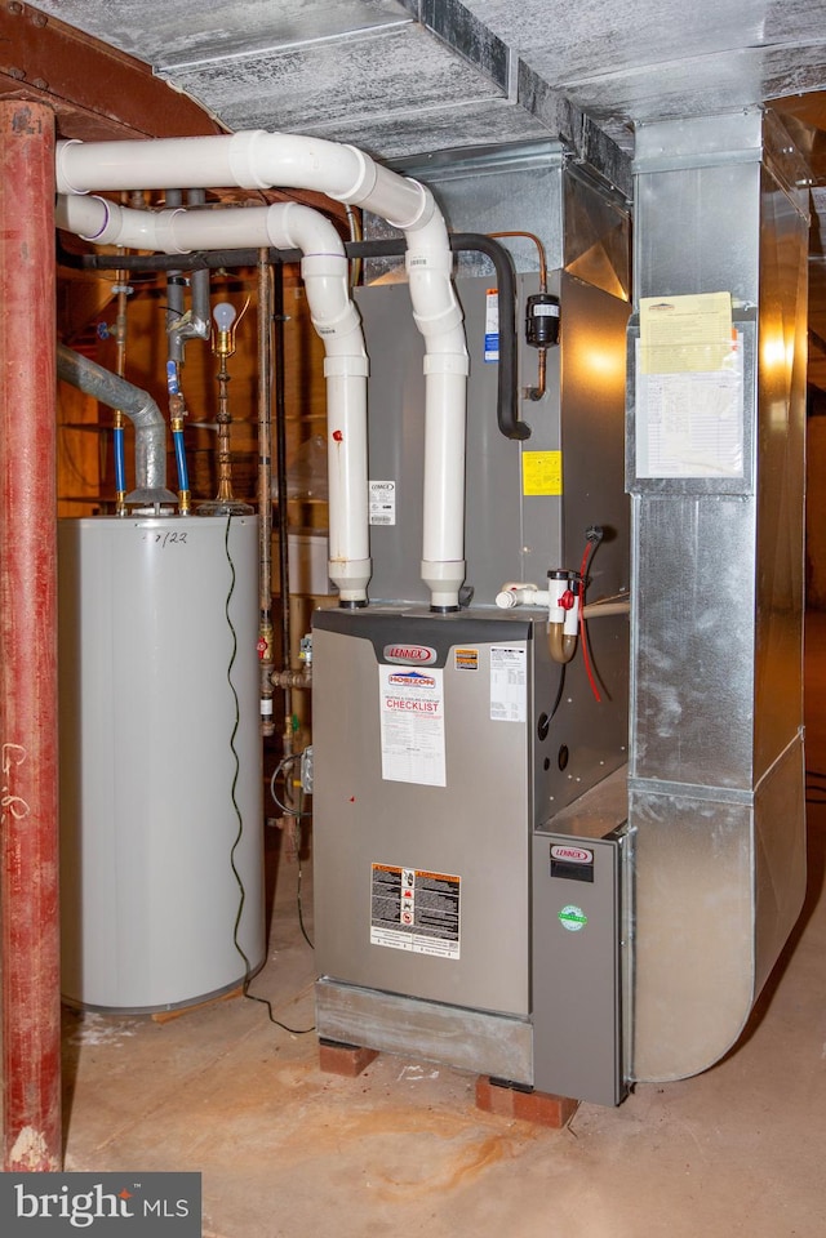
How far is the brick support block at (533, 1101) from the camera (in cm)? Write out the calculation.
Edges: (475, 1093), (572, 1118)
Actual size: about 23.7 cm
Size in the image = sqrt((572 - 475)^2 + (1118 - 1093)^2) = 100 px
Focal length: about 1140 px
Distance = focal length * actual size / size in the image = 1140 * 23.7 / 100 = 270.2 cm
